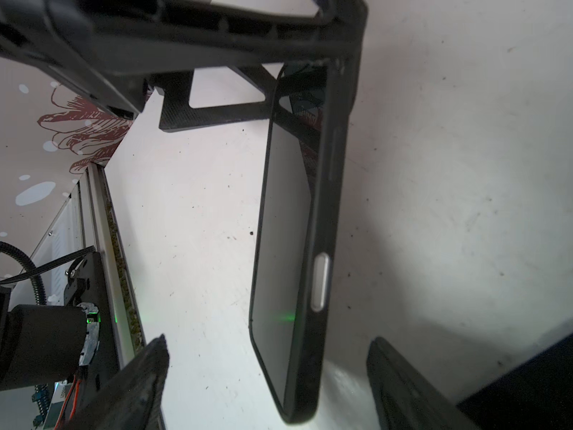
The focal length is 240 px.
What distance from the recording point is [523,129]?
0.115 metres

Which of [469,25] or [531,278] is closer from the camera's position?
[531,278]

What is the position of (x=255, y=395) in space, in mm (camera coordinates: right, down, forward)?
(-19, 98, 141)

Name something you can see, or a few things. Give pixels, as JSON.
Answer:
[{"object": "black case", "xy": [333, 167]}]

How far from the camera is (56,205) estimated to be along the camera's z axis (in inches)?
16.62

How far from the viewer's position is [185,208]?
227 millimetres

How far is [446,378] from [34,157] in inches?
22.54

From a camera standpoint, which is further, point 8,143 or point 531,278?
point 8,143

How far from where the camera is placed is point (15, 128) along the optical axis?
13.25 inches

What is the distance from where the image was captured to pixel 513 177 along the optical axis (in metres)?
0.112

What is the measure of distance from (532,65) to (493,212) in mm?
69

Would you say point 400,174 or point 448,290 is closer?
point 448,290

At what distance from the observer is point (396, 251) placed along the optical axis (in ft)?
0.415

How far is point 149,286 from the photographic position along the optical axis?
0.724 ft

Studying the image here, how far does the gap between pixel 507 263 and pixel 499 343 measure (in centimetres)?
2.9

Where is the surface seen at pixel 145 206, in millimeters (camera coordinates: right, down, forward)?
(-163, -10, 267)

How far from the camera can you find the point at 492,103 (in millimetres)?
124

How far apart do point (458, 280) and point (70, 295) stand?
374 millimetres
